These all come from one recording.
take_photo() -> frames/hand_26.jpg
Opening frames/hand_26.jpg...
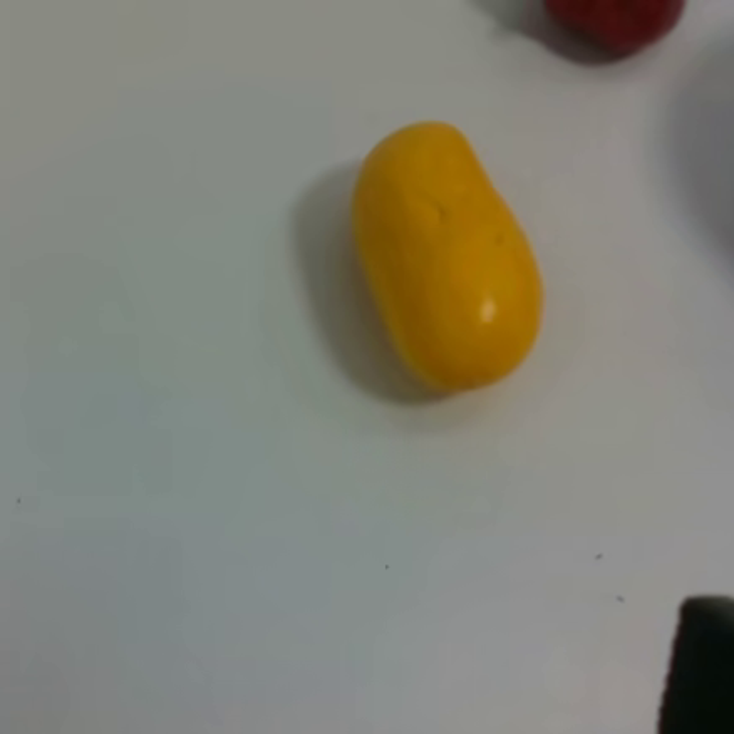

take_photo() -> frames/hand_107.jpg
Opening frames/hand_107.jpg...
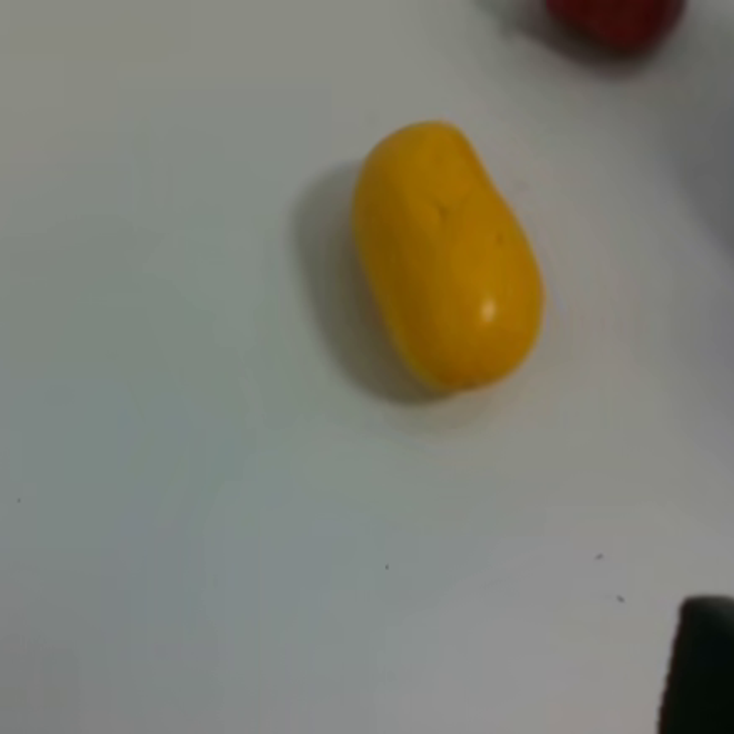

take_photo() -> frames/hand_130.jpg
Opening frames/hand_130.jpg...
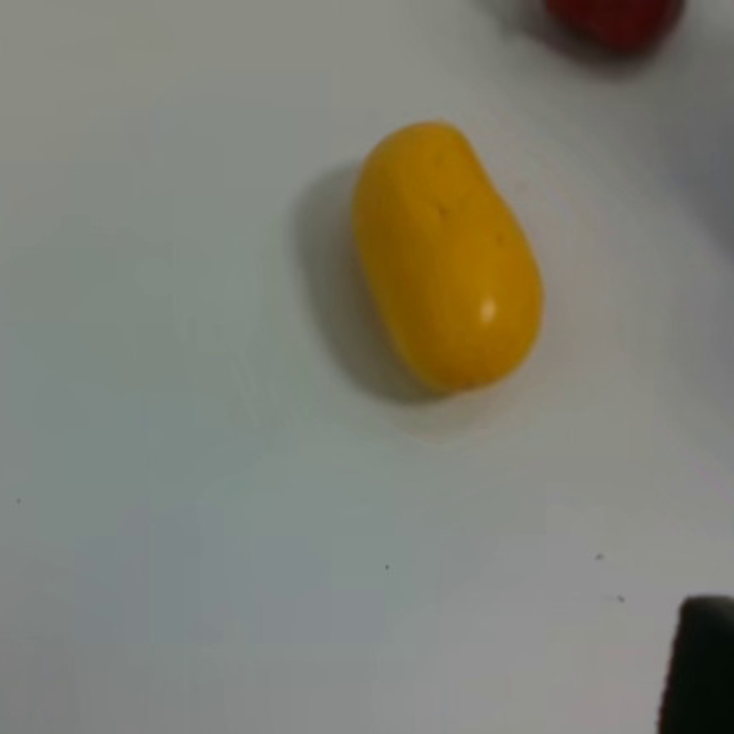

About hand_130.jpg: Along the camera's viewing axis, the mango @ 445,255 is 35.9 centimeters out.
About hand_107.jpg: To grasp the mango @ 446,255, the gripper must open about 5.8 centimeters.
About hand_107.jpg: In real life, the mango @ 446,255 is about 10.3 centimeters long.
